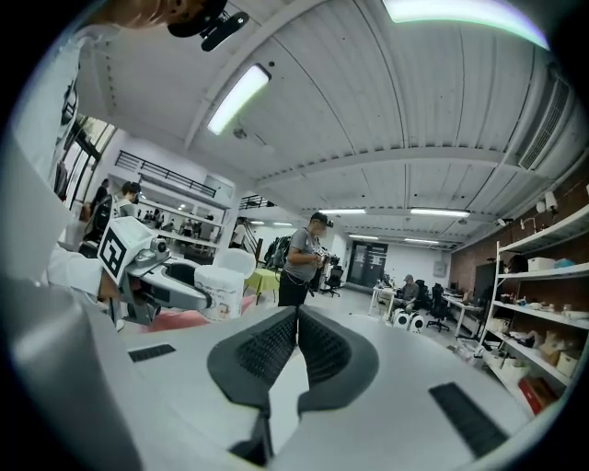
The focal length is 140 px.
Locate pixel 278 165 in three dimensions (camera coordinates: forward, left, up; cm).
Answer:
(286.5, 43.3, 160.9)

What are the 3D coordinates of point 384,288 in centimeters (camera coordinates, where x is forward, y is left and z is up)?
(378.7, -266.1, -156.1)

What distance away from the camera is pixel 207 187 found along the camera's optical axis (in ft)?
25.11

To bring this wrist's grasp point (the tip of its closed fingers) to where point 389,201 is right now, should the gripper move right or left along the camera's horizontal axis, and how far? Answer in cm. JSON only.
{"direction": "right", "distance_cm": 234.5}

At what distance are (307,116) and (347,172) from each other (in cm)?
137.5

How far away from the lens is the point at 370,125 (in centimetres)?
142.2

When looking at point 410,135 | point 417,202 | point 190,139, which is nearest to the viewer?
point 410,135

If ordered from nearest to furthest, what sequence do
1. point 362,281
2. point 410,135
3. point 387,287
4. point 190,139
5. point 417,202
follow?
1. point 410,135
2. point 190,139
3. point 417,202
4. point 387,287
5. point 362,281

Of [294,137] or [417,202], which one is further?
[417,202]

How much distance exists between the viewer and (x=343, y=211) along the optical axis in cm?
335.6

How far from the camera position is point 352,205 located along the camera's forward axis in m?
4.00

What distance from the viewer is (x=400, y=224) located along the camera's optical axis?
427.1cm

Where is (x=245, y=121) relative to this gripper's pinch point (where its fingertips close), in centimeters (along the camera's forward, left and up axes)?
(165.3, 82.8, 189.3)

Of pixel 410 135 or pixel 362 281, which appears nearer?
pixel 410 135

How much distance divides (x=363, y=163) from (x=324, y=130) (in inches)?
30.55

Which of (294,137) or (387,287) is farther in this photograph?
(387,287)

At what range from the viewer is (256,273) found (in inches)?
115.69

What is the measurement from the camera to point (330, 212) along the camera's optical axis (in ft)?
11.85

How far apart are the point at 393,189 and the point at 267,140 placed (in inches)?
108.85

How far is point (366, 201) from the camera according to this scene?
3498mm

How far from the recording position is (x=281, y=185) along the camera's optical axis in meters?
3.77

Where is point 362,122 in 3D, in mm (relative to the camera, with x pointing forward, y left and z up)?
(1424, -837, 1505)

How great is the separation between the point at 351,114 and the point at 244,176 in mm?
3005

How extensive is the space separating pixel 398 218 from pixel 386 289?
7.428 feet

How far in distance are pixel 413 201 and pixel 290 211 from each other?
374.0cm

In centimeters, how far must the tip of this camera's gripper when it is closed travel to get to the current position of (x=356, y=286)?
692.0

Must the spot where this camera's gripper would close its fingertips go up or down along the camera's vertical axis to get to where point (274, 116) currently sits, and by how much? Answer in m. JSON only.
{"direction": "up", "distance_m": 1.799}
